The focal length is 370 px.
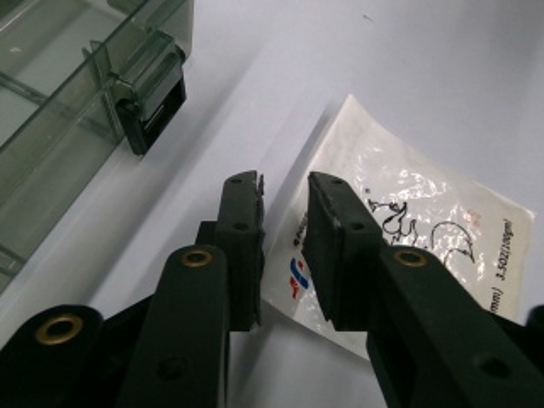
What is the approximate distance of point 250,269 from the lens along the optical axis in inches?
3.02

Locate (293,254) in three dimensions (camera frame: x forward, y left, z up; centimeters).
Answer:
(11.1, -0.6, -1.5)

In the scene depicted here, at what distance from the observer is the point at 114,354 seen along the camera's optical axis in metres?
0.063

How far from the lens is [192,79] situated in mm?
138

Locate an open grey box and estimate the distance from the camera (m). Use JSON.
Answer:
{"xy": [2, 109], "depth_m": 0.117}

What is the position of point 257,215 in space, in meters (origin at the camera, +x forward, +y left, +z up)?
(0.086, 0.003, -0.003)

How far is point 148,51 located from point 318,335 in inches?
3.72

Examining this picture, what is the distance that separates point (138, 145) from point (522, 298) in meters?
0.142

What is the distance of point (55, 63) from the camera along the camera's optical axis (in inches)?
5.02

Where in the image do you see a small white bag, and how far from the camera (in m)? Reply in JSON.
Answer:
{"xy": [410, 221], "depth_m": 0.131}

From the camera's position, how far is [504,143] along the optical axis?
16.1 centimetres

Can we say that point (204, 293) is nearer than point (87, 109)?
Yes

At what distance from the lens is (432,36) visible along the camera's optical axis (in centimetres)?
17.8

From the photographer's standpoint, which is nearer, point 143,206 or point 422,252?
point 422,252

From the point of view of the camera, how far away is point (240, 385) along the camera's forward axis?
4.01 inches

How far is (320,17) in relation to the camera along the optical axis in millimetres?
166

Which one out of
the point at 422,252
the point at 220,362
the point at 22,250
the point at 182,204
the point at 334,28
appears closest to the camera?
the point at 220,362

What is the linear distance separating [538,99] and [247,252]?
0.573 feet

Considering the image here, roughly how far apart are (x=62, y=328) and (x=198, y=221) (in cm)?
6.1
